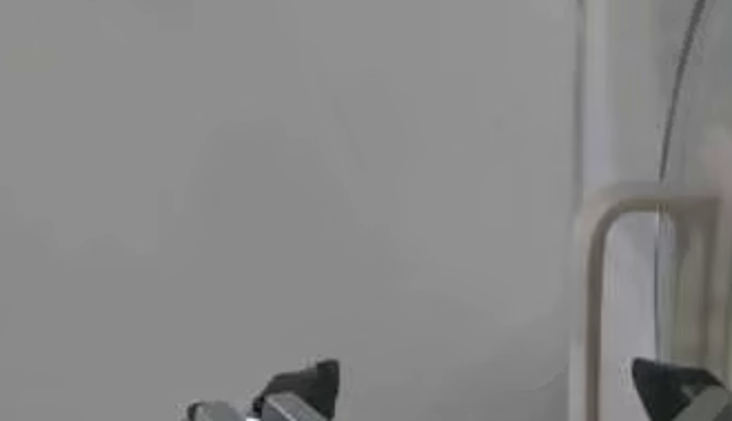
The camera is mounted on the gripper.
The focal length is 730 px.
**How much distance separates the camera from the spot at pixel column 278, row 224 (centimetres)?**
65.5 cm.

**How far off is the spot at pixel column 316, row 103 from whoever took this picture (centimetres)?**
63.2 cm.

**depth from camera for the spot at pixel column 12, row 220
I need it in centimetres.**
68.5 cm.

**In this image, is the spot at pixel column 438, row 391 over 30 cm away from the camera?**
Yep.

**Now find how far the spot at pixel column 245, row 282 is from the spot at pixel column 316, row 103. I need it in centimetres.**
17.3 cm.

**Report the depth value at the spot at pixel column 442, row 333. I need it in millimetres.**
653 mm.

